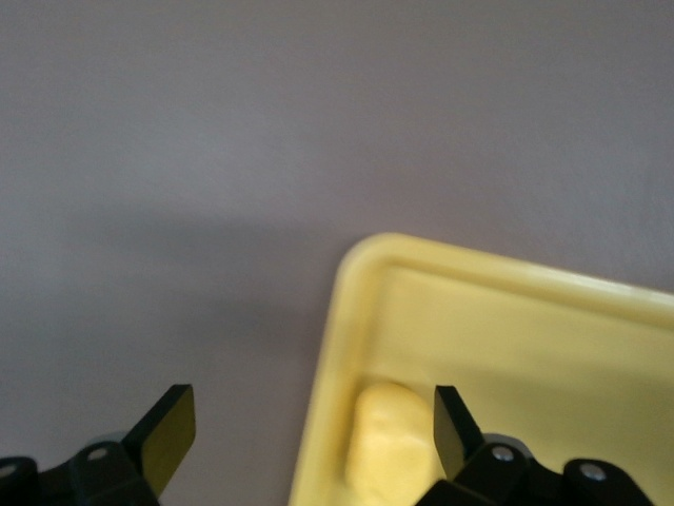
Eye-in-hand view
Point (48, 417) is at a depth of 378mm.
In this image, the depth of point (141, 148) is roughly 332mm.
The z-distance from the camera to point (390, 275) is 296mm.
